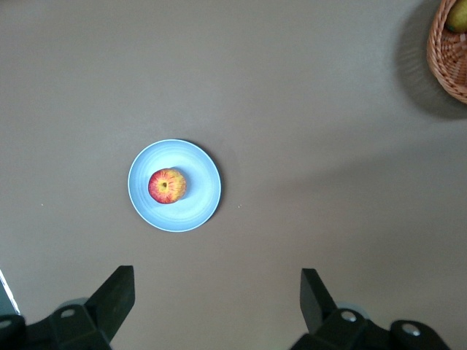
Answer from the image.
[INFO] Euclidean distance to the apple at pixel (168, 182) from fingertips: 41.4 centimeters
